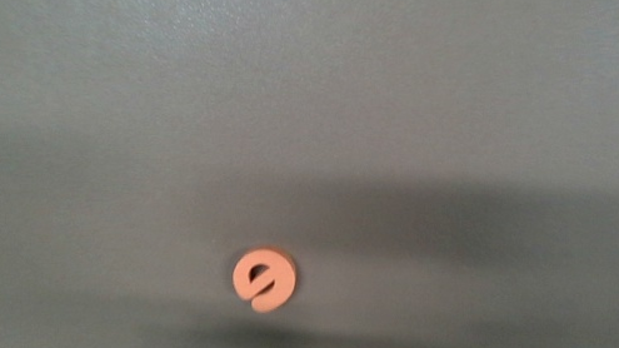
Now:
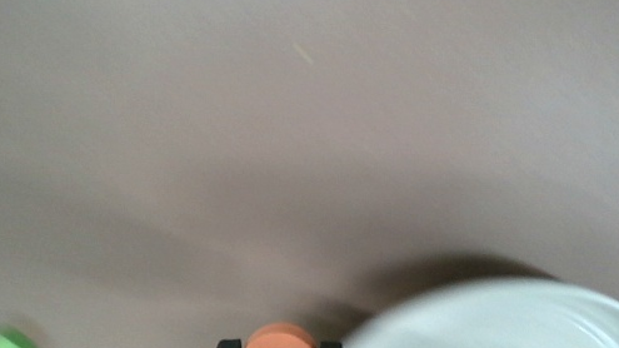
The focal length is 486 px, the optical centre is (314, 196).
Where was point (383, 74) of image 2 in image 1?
out of view
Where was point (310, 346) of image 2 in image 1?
moved
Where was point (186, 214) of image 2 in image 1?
[545, 258]
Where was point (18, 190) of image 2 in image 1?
[373, 281]
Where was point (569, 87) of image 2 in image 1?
out of view
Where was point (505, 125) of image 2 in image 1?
out of view
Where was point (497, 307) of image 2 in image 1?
out of view
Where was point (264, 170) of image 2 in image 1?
[617, 191]
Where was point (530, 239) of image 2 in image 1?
out of view
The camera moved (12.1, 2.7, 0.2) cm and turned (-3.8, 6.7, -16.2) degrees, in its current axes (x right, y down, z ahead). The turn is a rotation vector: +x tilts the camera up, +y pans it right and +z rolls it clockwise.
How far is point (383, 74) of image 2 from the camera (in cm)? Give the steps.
In image 1: out of view, so can't triangulate
Depth ≈ 20.2 cm
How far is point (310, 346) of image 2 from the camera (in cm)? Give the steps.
In image 1: it moved, so can't triangulate
Depth ≈ 14.1 cm
